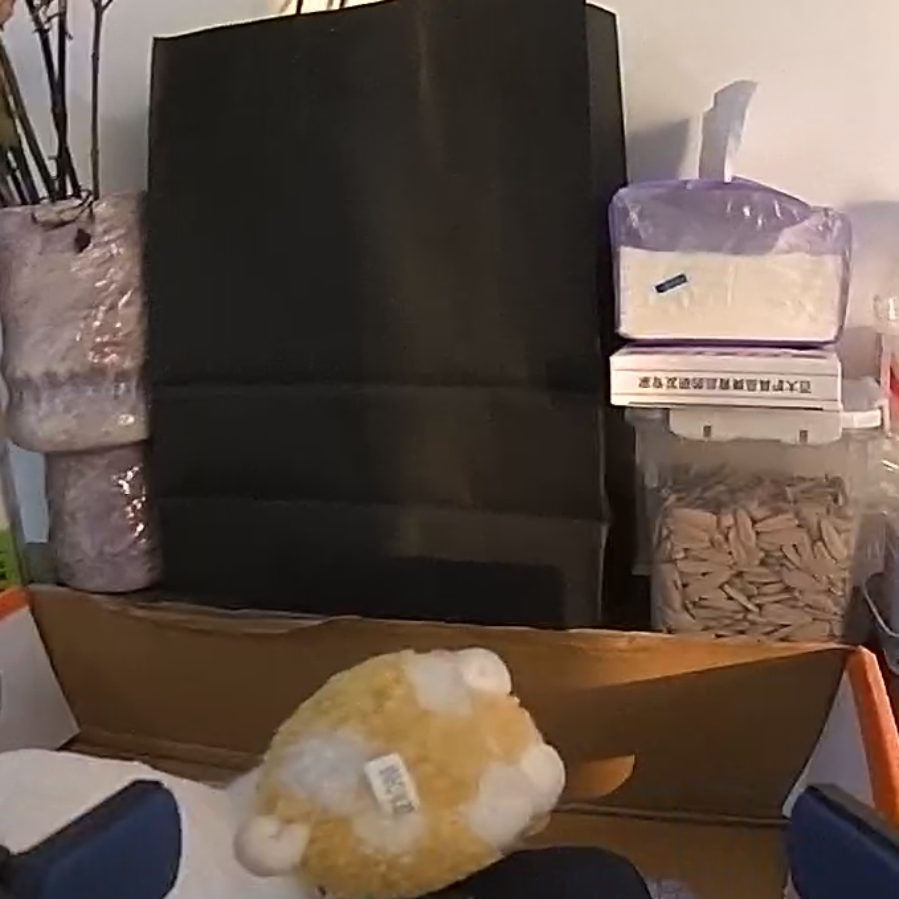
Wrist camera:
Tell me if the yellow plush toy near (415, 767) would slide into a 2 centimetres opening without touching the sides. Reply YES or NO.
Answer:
NO
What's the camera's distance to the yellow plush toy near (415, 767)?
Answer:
198 millimetres
